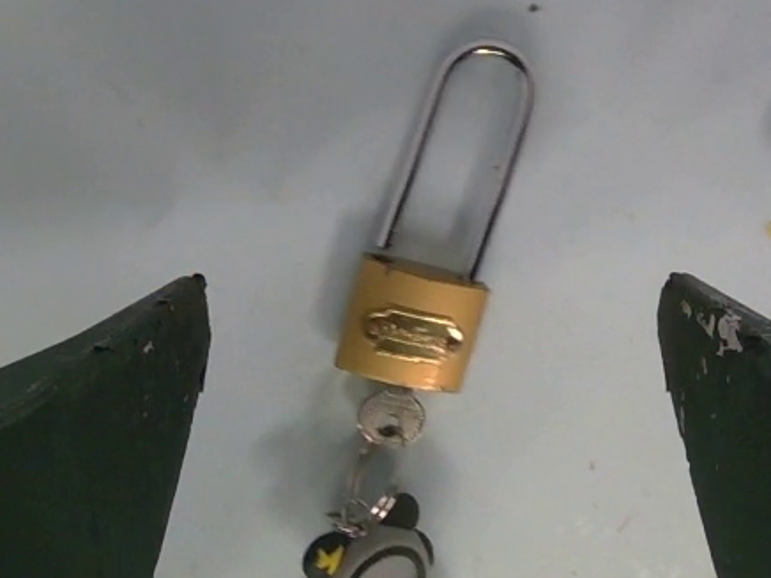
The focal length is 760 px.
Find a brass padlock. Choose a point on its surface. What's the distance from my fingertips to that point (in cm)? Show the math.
Where the fingertips would meet: at (432, 300), depth ≈ 14.9 cm
Brass padlock: at (416, 306), depth ≈ 16.7 cm
Forward = object depth − fingertip depth = 16.7 − 14.9 = 1.8 cm
Right of the fingertips ≈ -0.4 cm
Down from the fingertips ≈ 0.4 cm
Straight-line distance = √(forward² + right² + down²) = √(1.8² + (-0.4)² + 0.4²) = 1.9 cm
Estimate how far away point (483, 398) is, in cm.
18.6
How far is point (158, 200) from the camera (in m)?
0.17
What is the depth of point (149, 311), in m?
0.12
